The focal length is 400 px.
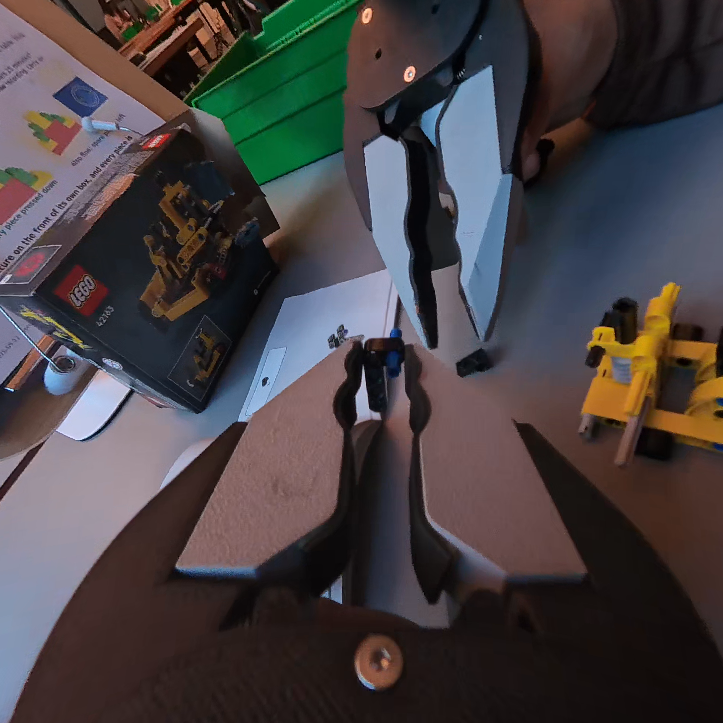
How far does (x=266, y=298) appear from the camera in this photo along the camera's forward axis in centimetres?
34.1

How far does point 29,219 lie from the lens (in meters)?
0.296

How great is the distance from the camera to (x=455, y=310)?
0.747 feet

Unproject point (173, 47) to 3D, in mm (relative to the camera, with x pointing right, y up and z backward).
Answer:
(-754, 1271, -1758)

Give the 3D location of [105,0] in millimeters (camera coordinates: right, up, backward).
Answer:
(-2865, 4059, -4956)

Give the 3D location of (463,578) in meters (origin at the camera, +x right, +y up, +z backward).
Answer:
(0.018, -0.037, -0.065)

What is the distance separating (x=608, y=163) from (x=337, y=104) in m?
0.271

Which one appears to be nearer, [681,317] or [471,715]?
[471,715]

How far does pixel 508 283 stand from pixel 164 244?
0.690 feet

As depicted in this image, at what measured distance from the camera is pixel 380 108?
0.619 ft

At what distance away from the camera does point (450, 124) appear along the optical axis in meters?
0.165

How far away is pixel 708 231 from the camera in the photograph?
178mm

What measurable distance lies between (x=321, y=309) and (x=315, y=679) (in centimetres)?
25.4

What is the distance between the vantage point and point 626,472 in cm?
13.9

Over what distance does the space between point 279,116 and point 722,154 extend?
0.377 m

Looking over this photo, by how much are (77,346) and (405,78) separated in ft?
0.725

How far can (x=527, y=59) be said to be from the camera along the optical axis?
0.469 feet

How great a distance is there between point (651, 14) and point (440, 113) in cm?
12.7

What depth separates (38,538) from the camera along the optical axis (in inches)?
11.67
